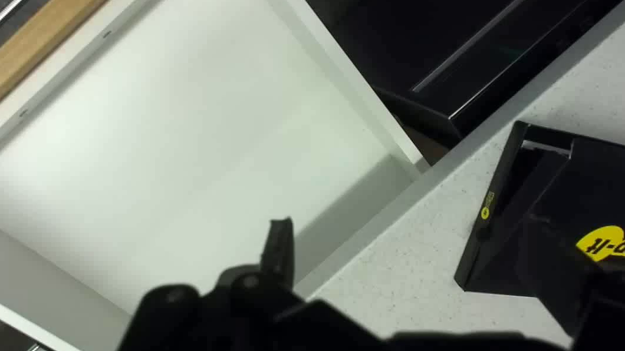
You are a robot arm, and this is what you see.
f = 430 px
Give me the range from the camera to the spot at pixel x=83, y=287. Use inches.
19.4
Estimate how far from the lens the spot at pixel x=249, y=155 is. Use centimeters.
49.5
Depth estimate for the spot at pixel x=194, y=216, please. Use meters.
0.504
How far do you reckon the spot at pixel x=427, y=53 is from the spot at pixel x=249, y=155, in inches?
10.6
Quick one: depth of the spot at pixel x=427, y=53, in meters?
0.564
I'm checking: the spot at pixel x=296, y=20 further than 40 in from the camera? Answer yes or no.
no
